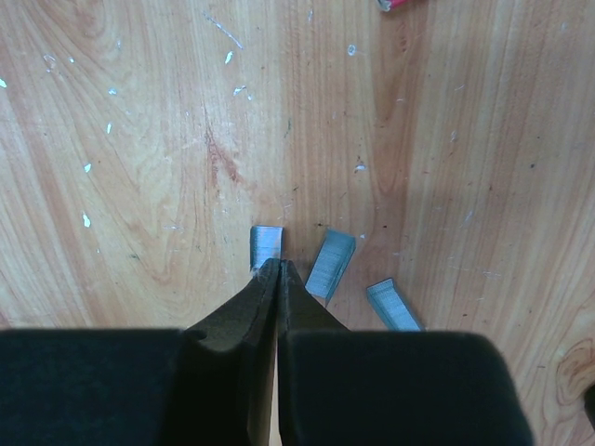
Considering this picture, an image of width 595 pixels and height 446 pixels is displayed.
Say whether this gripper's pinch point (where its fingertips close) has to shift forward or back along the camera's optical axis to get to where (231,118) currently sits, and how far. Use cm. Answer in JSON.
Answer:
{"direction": "back", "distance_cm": 2.0}

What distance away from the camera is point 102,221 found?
0.517 ft

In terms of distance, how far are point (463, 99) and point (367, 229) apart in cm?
5.7

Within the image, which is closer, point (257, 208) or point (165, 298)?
point (257, 208)

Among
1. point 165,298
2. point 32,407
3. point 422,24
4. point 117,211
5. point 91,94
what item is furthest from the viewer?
point 165,298

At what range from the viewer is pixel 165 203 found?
149 millimetres

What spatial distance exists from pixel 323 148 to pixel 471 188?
5.6cm

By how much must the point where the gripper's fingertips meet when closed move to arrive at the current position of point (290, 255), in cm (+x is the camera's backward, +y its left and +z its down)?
(-0.6, -0.5, -0.4)

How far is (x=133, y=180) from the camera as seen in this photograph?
0.479ft

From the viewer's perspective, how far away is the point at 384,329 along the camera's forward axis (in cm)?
17.5

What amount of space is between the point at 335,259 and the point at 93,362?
125mm

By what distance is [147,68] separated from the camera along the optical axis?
12.4 cm

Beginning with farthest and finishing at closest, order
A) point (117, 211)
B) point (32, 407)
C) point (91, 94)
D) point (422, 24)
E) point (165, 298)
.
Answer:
point (165, 298)
point (117, 211)
point (91, 94)
point (422, 24)
point (32, 407)

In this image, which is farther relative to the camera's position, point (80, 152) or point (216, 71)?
point (80, 152)

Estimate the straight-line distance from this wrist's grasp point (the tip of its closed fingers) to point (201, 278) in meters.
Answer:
0.041

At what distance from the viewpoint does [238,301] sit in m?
0.099

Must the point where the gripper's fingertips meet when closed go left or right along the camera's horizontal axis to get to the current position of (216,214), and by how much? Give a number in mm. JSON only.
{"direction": "left", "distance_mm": 26}

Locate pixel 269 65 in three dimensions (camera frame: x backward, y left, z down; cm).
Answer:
(-11.9, 0.9, -5.1)

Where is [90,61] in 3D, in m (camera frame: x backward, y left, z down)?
(-0.125, 0.071, -0.055)

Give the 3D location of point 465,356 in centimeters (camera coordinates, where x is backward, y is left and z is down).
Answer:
(-3.2, -1.5, 1.2)

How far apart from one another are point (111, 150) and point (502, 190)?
149 millimetres

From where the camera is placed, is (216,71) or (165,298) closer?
(216,71)

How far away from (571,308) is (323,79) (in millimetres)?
140

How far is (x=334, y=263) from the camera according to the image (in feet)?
0.499

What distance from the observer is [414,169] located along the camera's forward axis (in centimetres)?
13.1

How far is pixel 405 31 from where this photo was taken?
110 millimetres

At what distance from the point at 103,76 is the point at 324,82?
0.078 meters
